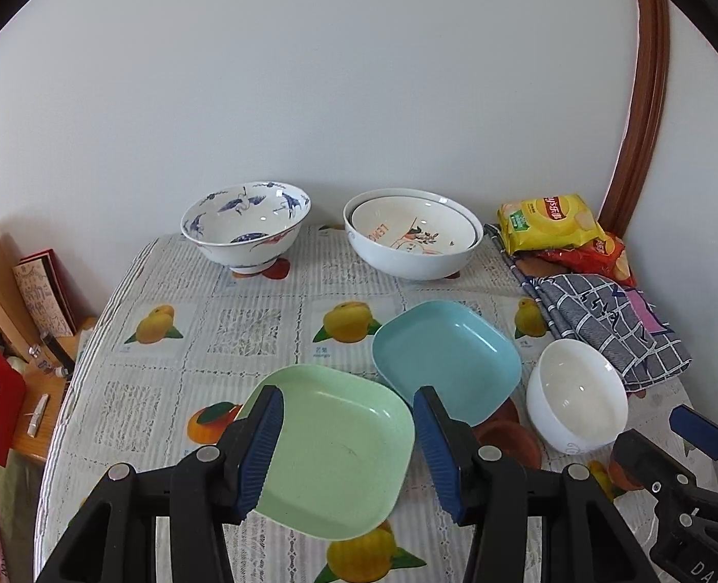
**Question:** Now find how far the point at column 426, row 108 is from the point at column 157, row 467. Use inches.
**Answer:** 23 inches.

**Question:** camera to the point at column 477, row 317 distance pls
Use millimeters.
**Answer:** 341 millimeters.

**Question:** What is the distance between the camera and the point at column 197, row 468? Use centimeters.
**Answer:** 6 centimeters.

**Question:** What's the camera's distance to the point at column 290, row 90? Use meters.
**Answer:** 0.40 meters.

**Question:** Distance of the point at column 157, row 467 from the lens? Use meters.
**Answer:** 0.21 meters.

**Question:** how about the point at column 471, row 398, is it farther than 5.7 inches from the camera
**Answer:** Yes.

